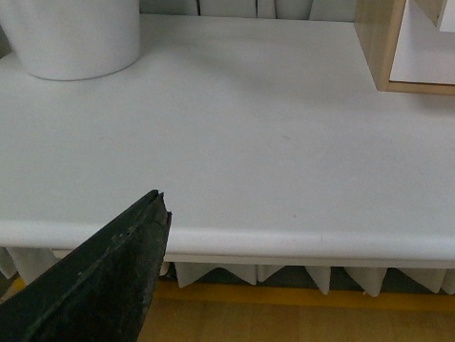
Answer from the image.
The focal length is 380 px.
Q1. Compute the distance between the fingertips and the white plant pot located at (69, 14). Reply in plain English.
A1. Distance from the claw tips to the white plant pot located at (69, 14) is estimated at 414mm.

